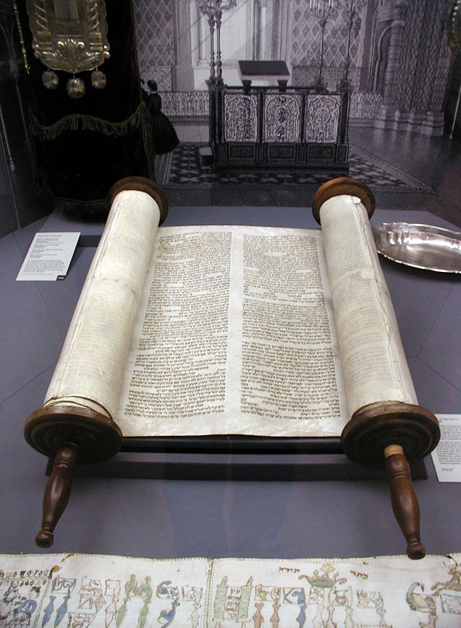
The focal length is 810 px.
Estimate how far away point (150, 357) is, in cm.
123.8
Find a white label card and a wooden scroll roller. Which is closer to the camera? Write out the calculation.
White label card: at (48, 257), depth: about 162.2 cm
Wooden scroll roller: at (373, 372), depth: about 110.2 cm
Compare the depths: 110.2 < 162.2
Answer: wooden scroll roller
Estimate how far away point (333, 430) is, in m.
1.12
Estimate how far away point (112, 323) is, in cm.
119.3
